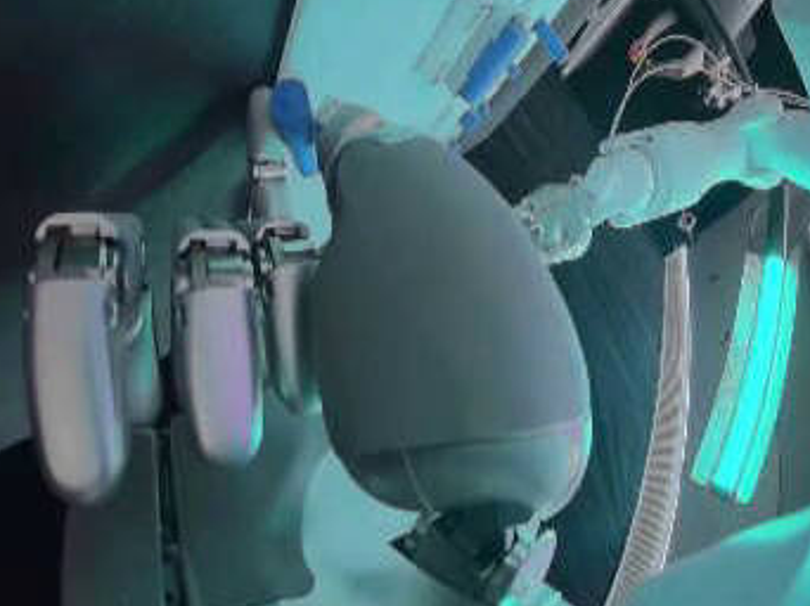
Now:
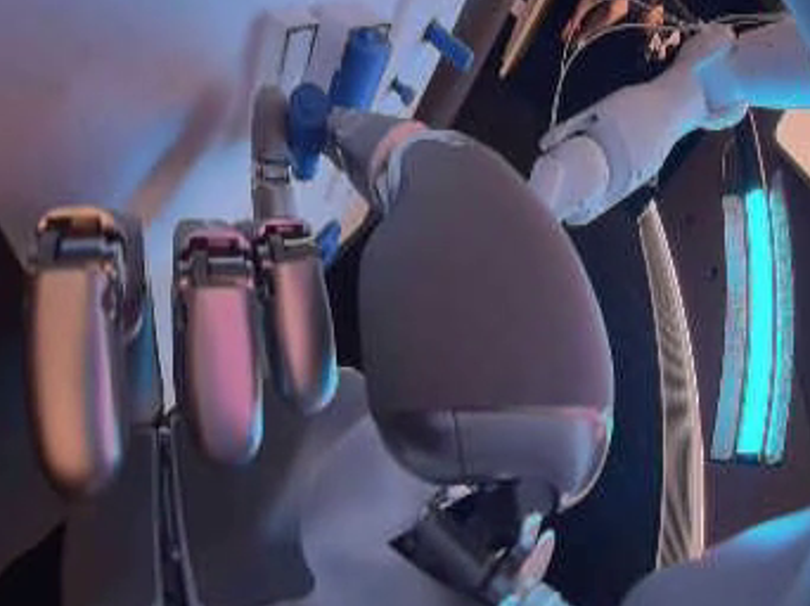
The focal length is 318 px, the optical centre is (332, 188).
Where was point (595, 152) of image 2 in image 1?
[645, 168]
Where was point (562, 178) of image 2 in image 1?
[615, 181]
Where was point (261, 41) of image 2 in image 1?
[457, 2]
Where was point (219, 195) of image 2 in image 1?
[387, 105]
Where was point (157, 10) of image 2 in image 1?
out of view
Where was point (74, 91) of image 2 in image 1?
out of view
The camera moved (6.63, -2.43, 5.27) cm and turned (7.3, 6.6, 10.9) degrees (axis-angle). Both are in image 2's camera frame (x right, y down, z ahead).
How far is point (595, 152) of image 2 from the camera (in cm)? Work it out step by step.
In image 1: (645, 168)
Lens distortion: too large to triangulate
Depth ≈ 31.9 cm
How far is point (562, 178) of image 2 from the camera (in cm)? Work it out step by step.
In image 1: (615, 181)
Lens distortion: too large to triangulate
Depth ≈ 32.9 cm
